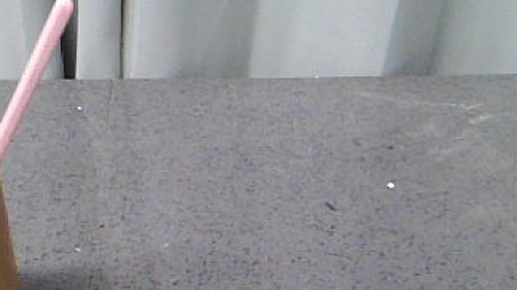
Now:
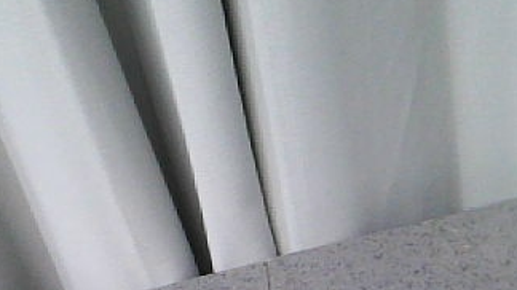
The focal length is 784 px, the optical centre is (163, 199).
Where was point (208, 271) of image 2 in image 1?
[71, 77]
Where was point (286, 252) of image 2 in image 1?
[126, 77]
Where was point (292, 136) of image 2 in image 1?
out of view
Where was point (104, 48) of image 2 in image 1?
out of view
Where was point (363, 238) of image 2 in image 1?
[178, 78]
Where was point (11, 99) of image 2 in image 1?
out of view
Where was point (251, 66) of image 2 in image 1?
out of view
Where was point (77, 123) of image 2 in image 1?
out of view
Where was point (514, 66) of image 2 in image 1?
out of view
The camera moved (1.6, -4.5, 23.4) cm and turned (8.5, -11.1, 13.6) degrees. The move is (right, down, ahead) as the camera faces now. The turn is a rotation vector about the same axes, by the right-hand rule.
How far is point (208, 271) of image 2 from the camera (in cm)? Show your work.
Same point in image 1: (71, 77)
Lens distortion: small
With the camera's turn undone = (71, 77) rotated by (-8.5, 11.1, -13.6) degrees = (210, 201)
Disparity in y = 201 - 271 = -70 px
Pixels from centre = 201 - 199 = 2 px
Depth = (focal length · move down - pixels from centre · move ahead) / disparity = (784 · (-4.5) - 2 · 23.4) / (-70) = (-3528 - 46.8) / (-70) = -3574.8 / (-70) = 51.1 cm
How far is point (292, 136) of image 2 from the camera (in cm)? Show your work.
Same point in image 1: out of view, so can't triangulate
Depth by eye ≈ 44.5 cm
